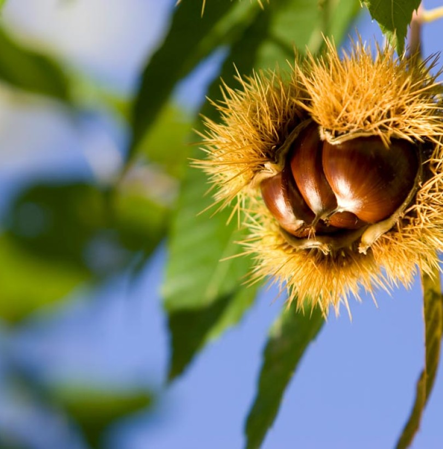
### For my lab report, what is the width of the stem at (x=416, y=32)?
Roughly 0.3 cm.

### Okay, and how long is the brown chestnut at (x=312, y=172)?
Around 2.6 cm long.

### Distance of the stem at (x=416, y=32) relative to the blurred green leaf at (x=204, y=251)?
It comes to 10.5 cm.

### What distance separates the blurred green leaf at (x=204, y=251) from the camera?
The camera is 37.2 cm from the blurred green leaf at (x=204, y=251).

